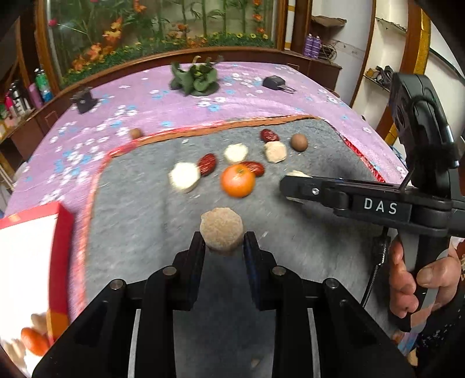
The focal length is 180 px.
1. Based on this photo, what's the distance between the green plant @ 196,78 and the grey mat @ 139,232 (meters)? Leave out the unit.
0.354
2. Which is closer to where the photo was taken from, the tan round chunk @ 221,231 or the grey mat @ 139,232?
tan round chunk
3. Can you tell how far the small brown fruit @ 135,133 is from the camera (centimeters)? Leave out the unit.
23.9
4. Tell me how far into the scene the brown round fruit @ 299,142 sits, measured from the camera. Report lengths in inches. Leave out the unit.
8.6
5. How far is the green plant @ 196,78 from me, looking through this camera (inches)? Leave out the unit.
13.7
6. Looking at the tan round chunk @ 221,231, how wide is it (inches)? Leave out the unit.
1.0
